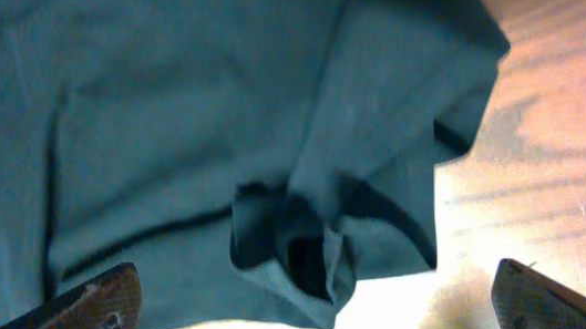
Along the camera's viewing axis, the spot at 296,145 is 234 millimetres out.
The distance between the lens and the spot at 329,253 is 232 millimetres.
Relative to the camera, the spot at 155,178 sits at a depth of 268 millimetres.
In this photo, of the spot at 156,265 and the spot at 465,146, the one closer to the camera is the spot at 465,146.
The depth of the spot at 189,108 is 245 millimetres.
Measured in 3D, the distance from the spot at 329,253 to the spot at 296,145 is 73 millimetres.
